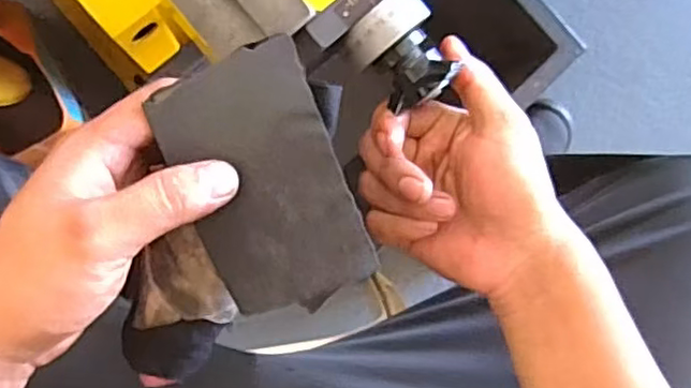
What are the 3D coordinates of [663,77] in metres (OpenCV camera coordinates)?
(0.491, -0.180, 1.057)

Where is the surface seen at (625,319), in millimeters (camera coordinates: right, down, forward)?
(148, 67, 363)

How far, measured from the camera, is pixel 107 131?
28.7cm

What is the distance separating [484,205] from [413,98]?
0.069 meters

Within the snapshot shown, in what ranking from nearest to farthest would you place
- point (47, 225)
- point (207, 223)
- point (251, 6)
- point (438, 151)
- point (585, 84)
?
point (47, 225), point (207, 223), point (251, 6), point (438, 151), point (585, 84)

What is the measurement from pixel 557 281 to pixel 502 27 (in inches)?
23.86

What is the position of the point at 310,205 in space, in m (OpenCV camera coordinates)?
(-0.015, 0.005, 0.298)

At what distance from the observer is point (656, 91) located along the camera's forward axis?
41.68 inches

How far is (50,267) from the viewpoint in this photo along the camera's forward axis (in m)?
0.263

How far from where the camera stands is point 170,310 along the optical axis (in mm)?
327

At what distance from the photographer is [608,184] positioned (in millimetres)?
517

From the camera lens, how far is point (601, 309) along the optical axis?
35.9cm

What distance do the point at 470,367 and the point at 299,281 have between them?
0.194 metres

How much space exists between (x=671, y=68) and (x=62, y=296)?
3.375 feet

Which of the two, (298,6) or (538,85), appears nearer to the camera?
(298,6)

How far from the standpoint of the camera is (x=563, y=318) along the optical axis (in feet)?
1.181

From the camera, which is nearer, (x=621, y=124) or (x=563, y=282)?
(x=563, y=282)

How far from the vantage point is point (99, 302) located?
0.276 m

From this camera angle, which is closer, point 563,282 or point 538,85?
point 563,282

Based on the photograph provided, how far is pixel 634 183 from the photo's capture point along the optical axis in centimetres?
50.0

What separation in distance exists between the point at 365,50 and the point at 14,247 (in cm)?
19.1

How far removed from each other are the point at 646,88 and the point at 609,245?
2.196ft

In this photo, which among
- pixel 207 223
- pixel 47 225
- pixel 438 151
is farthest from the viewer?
pixel 438 151
